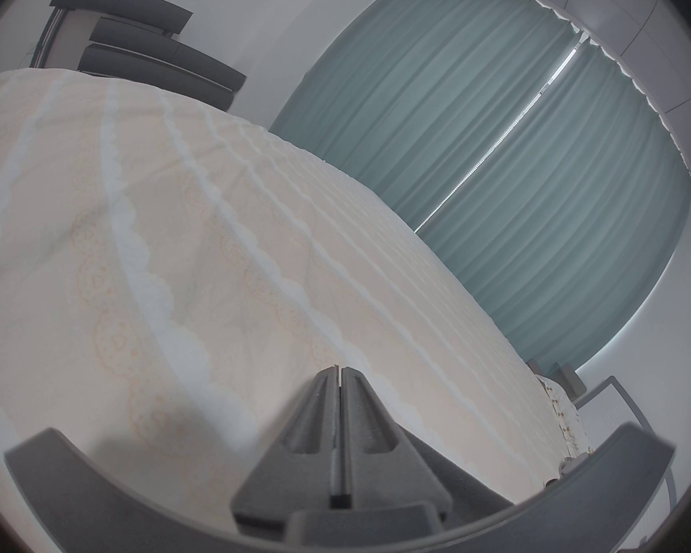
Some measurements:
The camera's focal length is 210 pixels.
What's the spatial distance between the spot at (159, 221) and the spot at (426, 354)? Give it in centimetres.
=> 23.9 cm
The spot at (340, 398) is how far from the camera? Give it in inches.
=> 3.0 in
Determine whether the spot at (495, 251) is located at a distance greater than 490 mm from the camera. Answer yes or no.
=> yes
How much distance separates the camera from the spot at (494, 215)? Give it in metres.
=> 1.142 m
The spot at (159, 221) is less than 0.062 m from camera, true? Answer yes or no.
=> no
